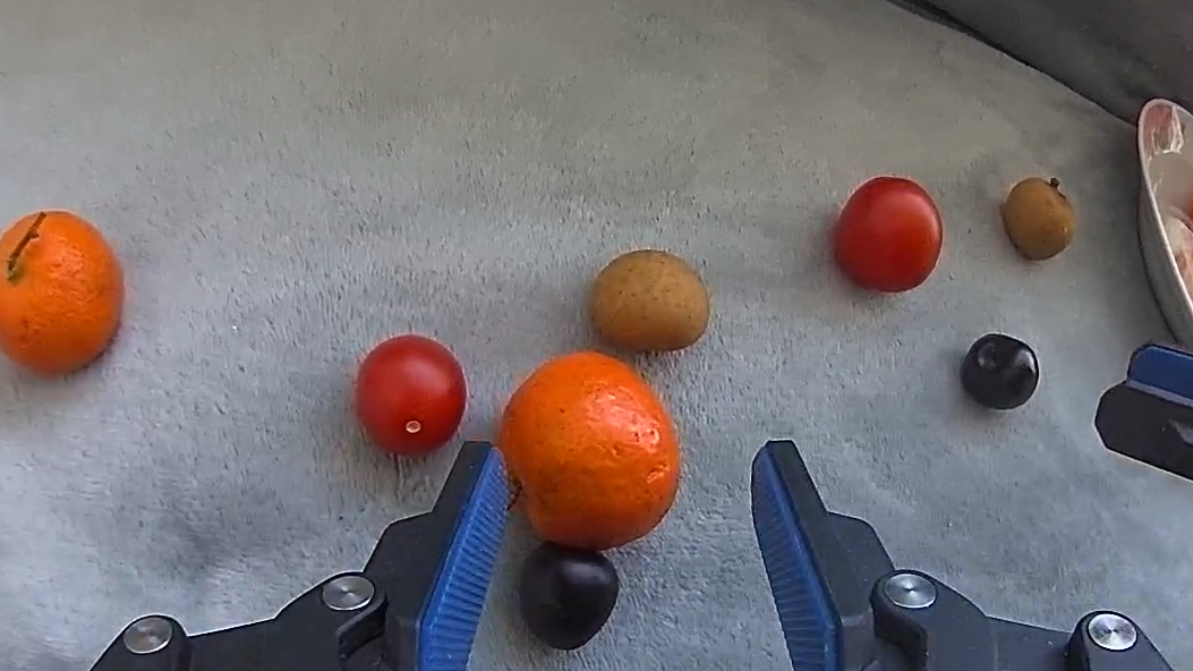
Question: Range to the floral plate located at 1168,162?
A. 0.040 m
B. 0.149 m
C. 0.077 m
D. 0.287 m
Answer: D

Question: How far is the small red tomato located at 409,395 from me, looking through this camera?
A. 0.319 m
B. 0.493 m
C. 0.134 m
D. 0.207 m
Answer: C

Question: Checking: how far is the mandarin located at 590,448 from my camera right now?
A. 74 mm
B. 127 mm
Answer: B

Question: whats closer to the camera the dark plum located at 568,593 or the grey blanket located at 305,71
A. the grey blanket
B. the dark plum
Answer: B

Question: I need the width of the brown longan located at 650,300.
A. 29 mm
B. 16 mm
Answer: A

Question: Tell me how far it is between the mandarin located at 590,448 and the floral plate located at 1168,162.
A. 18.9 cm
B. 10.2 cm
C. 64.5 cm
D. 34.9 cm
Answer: D

